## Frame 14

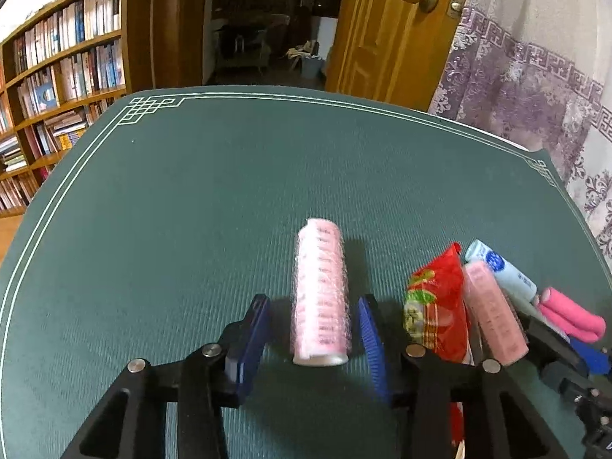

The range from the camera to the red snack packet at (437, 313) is 4.5 inches.
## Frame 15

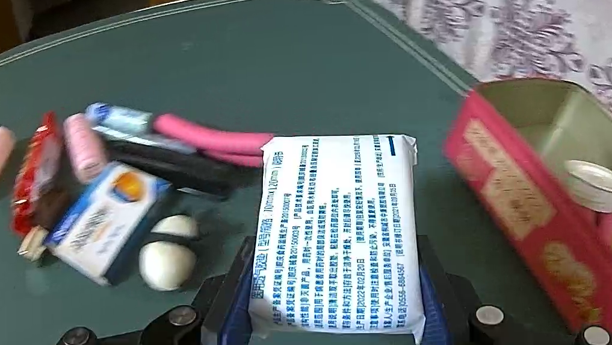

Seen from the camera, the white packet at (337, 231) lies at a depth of 4.2 inches.
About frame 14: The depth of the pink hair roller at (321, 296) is 4.4 inches.
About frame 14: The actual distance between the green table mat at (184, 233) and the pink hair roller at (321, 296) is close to 3.8 inches.
